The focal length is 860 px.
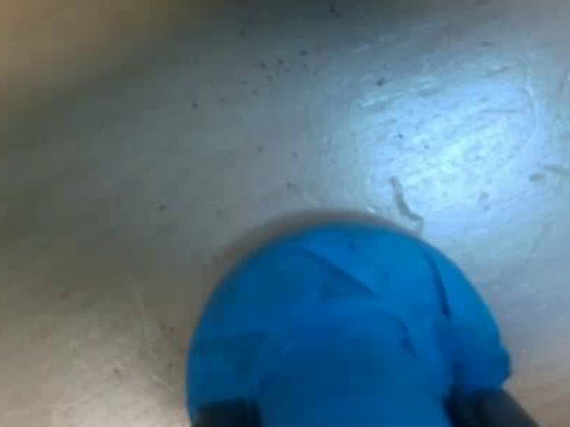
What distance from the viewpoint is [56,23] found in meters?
0.134

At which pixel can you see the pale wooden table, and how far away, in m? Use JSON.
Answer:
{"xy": [62, 190], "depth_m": 0.138}

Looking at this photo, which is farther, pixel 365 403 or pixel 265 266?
pixel 265 266

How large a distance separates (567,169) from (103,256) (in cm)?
7.6

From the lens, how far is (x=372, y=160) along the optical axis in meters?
0.139

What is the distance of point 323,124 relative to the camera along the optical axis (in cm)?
13.8

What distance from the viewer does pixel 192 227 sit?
13.9cm

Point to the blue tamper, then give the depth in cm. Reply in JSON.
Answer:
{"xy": [342, 332], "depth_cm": 11.4}

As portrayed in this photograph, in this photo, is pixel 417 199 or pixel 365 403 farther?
pixel 417 199

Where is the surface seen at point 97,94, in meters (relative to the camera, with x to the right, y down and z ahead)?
(-0.029, -0.018, 0.136)

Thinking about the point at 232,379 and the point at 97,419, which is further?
the point at 97,419

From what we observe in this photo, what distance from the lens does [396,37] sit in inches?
5.36

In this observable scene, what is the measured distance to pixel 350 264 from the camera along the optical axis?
0.414ft

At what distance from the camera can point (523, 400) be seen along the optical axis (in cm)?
14.6

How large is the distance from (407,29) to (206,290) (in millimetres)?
52

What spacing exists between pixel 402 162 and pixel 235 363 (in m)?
0.043

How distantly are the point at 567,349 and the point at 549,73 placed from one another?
4.6 centimetres

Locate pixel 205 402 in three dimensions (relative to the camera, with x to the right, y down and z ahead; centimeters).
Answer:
(-1.2, 2.8, 12.8)

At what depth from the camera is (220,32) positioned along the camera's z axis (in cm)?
13.5
